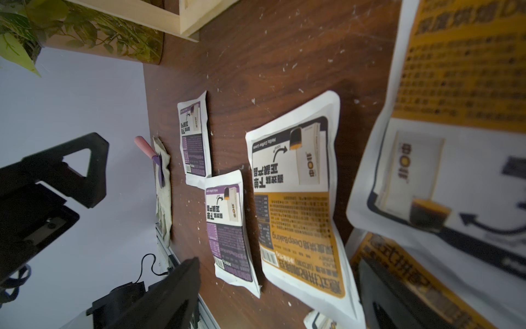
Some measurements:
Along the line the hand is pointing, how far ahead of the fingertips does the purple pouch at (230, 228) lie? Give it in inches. The purple pouch at (230, 228): 3.4 in.
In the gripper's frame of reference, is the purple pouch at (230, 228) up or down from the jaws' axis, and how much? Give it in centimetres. Shift 5.8 cm down.
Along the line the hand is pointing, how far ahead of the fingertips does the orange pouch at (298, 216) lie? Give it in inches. The orange pouch at (298, 216): 1.1 in.
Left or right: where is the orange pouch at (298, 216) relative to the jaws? Looks like right.
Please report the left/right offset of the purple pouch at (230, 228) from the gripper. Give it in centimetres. Close to 4.3 cm left.
